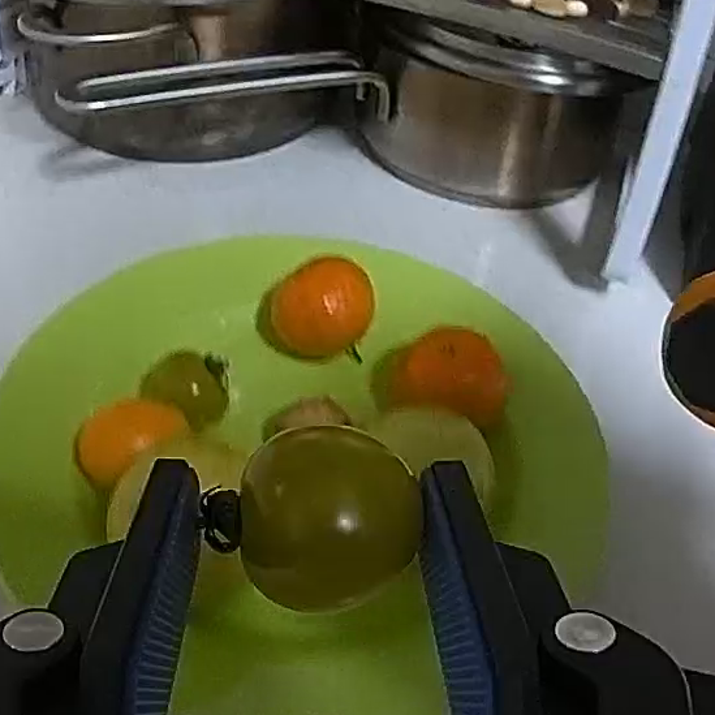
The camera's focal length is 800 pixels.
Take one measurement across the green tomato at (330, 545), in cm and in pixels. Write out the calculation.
Physical span ≈ 2.7 cm
Edge pixels: (330, 426), (330, 610)
Apparent span = 610 − 426 = 184 px
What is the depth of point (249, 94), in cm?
36.7
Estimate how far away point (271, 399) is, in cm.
30.1
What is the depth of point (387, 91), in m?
0.399
